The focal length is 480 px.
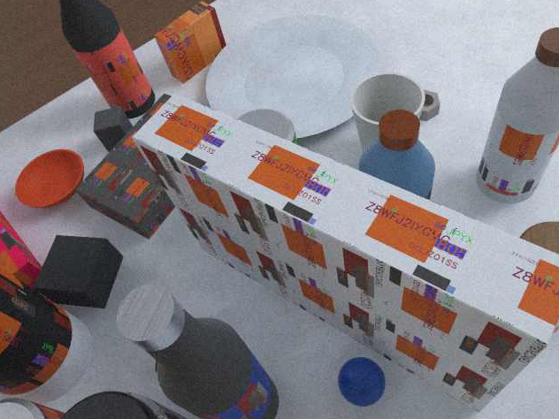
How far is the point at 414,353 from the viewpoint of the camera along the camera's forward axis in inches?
14.72

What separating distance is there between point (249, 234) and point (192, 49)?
37.3 centimetres

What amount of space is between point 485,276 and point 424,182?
0.132 m

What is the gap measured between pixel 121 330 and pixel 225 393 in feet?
0.316

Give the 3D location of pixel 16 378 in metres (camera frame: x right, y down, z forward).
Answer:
(-0.222, 0.143, 0.403)

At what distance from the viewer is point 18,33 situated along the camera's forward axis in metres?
2.173

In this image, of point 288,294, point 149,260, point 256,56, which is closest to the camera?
point 288,294

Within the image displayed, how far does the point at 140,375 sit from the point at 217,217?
7.30 inches

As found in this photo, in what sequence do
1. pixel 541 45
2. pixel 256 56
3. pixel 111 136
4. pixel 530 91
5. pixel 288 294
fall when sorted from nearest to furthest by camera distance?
pixel 541 45 → pixel 530 91 → pixel 288 294 → pixel 111 136 → pixel 256 56

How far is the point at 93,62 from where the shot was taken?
575mm

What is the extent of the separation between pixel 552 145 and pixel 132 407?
397 millimetres

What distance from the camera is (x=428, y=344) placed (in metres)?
0.340

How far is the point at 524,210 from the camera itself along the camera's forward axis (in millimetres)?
488

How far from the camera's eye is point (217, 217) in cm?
40.0

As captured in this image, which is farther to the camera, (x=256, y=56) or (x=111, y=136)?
(x=256, y=56)

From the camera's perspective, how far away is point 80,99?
0.697 metres

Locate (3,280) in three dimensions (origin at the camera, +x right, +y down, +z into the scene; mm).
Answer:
(-216, 56, 373)

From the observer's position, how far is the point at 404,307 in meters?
0.312

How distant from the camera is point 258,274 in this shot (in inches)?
18.33

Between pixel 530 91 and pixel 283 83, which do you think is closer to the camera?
pixel 530 91

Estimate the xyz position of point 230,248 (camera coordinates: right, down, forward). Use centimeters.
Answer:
(-4.6, 3.7, 45.3)

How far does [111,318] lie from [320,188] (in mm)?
303

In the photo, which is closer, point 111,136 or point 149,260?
point 149,260
